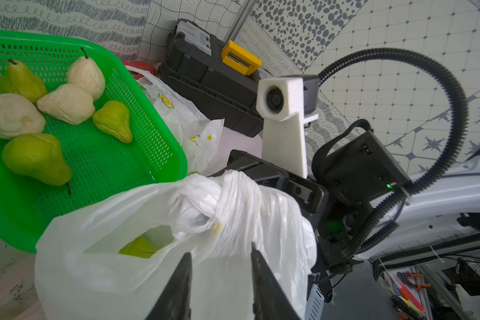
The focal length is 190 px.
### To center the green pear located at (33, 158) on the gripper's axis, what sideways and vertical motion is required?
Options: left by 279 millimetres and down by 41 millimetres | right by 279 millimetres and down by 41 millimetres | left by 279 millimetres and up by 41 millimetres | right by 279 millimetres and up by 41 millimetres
left by 279 millimetres and down by 41 millimetres

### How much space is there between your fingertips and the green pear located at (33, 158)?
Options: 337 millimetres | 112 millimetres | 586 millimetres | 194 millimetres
337 millimetres

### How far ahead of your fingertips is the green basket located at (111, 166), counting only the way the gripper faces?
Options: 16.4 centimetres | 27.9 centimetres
27.9 centimetres

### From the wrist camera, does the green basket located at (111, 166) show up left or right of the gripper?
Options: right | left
left

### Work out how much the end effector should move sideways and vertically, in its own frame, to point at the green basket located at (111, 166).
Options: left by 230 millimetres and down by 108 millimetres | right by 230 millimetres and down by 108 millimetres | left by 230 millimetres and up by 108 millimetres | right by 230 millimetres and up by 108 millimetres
left by 230 millimetres and down by 108 millimetres

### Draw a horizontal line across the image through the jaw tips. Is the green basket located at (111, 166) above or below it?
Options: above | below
above

